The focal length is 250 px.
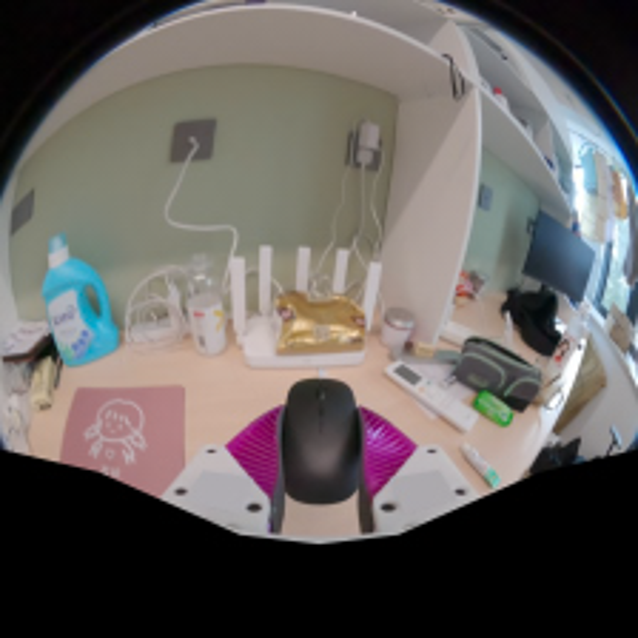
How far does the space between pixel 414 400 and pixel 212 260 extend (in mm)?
483

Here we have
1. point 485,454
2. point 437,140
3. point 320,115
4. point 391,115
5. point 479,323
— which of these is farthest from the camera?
point 479,323

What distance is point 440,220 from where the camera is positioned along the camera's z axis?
1.401ft

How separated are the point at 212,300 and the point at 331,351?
0.225 m

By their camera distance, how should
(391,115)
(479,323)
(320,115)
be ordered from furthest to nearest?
(479,323) → (391,115) → (320,115)

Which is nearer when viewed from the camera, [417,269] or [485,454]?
[485,454]

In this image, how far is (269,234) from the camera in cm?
51.1

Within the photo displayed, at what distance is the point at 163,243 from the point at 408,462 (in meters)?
0.539

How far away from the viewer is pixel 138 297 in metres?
0.451

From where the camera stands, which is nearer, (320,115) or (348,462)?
(348,462)

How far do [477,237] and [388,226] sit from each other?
1.519 feet

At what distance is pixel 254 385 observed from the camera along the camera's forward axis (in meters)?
0.396

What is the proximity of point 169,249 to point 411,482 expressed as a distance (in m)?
0.543

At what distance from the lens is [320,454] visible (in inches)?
4.36

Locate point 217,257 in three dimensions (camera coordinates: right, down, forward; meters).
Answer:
(-0.216, -0.129, 0.491)

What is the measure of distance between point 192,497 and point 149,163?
542 millimetres

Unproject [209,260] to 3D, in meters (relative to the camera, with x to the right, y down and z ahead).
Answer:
(-0.181, -0.095, 0.375)

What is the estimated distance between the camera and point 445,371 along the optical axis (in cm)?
45.5

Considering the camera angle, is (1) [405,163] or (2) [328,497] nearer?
(2) [328,497]

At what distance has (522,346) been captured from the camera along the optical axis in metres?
0.587

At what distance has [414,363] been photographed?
46.4 cm

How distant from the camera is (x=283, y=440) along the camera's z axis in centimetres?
11.9

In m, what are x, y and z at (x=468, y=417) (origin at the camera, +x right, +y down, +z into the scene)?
(0.250, 0.166, 0.338)
